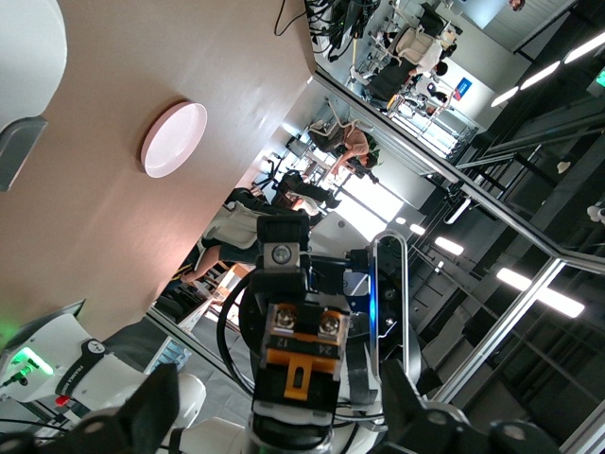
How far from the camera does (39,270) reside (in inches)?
26.58

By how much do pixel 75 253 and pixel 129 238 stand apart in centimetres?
18.9

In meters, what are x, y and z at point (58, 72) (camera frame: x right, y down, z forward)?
(-0.178, -0.114, 0.261)

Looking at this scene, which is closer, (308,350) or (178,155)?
(308,350)

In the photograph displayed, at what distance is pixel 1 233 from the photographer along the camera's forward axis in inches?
20.90

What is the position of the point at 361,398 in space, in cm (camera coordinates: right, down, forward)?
(5.7, 16.9, 36.9)

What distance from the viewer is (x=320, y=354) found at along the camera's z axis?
21.9cm

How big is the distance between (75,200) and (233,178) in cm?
79.6

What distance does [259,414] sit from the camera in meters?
0.221

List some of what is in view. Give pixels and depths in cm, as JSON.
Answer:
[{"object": "orange switch", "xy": [304, 351], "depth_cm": 22.0}]

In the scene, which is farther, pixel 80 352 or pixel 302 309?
pixel 80 352

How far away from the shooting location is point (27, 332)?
0.784 metres

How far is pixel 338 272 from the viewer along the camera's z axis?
0.357 metres

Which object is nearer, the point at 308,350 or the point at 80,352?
the point at 308,350

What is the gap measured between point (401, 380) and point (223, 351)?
241mm

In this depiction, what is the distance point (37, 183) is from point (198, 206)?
72.6 centimetres

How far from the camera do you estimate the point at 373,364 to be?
0.326m

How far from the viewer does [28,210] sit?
55.1cm
